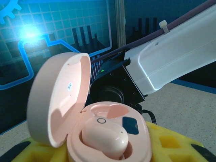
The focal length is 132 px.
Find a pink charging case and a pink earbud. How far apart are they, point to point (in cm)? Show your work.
Pink charging case: pixel (57, 101), depth ≈ 7.0 cm
Pink earbud: pixel (104, 136), depth ≈ 5.3 cm
Gap across the image ≈ 2.8 cm
Depth gap = 7.0 - 5.3 = 1.7 cm
Total distance = √(gap across the image² + depth gap²) = √(2.8² + 1.7²) = 3.3 cm
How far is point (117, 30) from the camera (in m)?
0.796
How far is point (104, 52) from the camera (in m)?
0.778
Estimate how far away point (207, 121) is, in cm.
42.1
